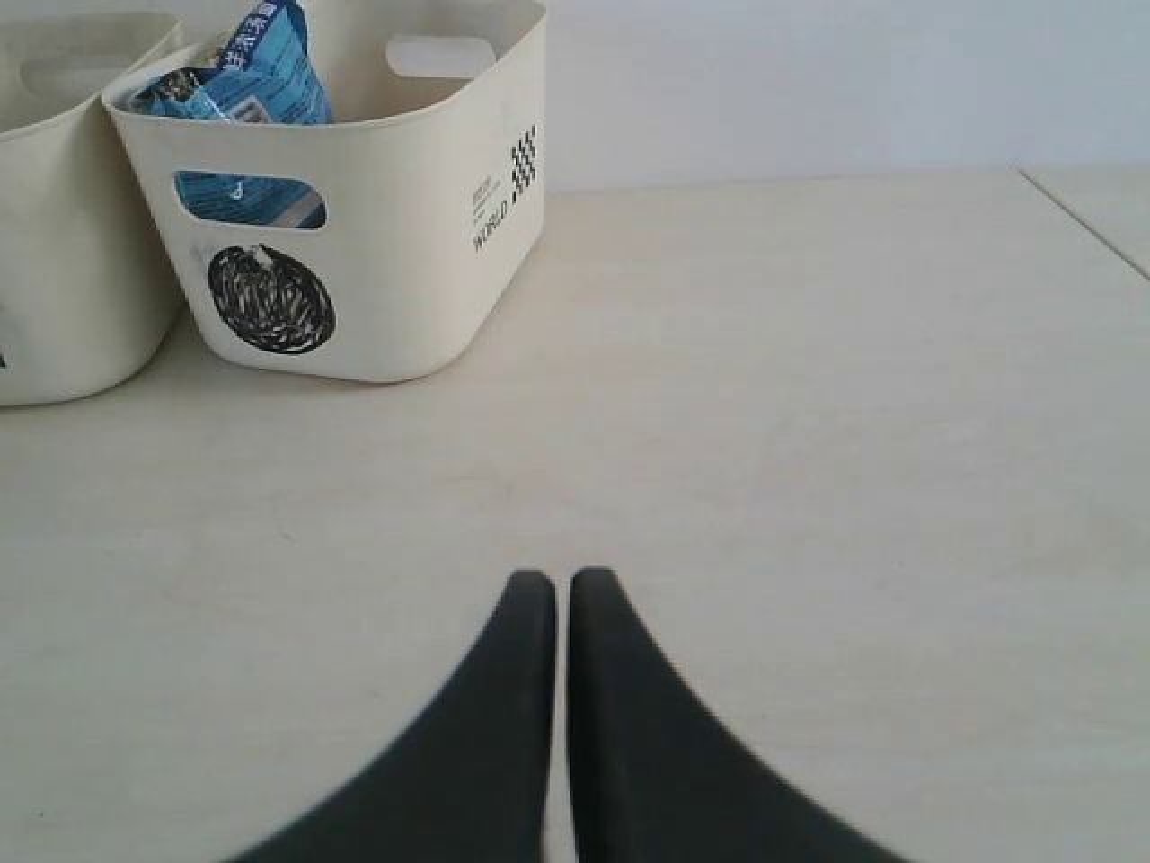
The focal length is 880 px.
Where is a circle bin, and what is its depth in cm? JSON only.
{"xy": [344, 200], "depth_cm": 39.8}
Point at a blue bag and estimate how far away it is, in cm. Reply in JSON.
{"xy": [243, 74], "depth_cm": 47.0}
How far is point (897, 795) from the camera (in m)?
0.279
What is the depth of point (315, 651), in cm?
33.2
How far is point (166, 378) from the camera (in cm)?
48.7
